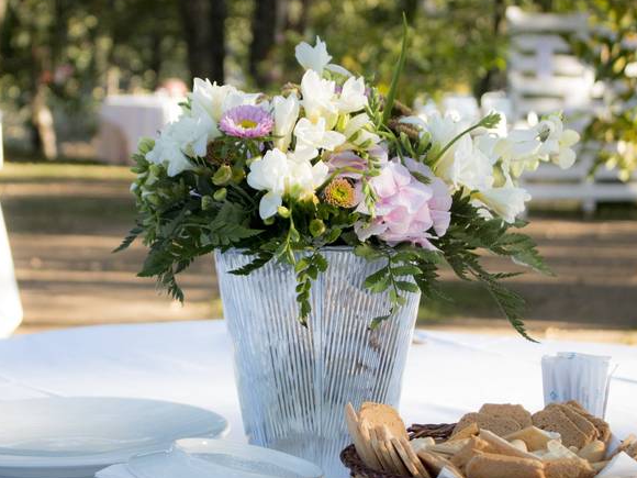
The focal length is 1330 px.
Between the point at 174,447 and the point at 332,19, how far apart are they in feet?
85.5

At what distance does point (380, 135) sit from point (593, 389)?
0.38 meters

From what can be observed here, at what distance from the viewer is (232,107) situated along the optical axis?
4.74 feet

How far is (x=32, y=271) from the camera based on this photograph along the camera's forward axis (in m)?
9.47

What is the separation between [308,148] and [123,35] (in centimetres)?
2916

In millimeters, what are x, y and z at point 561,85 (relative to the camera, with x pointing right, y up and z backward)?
(2550, 1614, -14105)

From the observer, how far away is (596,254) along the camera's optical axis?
11.0m

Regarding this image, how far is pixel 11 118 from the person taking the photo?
1090 inches

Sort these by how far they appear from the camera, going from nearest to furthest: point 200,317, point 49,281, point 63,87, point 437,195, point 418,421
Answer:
1. point 437,195
2. point 418,421
3. point 200,317
4. point 49,281
5. point 63,87

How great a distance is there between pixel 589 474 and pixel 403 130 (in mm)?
474

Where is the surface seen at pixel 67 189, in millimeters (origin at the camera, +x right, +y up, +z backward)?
(-3024, 596, -15957)

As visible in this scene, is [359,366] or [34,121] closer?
[359,366]

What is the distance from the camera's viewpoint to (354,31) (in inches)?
370

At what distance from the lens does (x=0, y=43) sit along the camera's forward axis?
81.8 feet

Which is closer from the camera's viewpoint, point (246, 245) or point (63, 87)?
point (246, 245)

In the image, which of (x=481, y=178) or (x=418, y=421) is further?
(x=418, y=421)

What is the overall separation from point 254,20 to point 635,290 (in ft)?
14.3

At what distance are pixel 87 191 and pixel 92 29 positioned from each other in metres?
14.3

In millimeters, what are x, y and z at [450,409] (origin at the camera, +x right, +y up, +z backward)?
(178, -230, -1810)

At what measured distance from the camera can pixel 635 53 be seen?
6.12 meters

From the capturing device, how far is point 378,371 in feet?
4.76

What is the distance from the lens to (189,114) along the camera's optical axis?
1.49m

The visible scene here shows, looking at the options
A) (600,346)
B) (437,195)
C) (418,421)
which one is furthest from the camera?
(600,346)
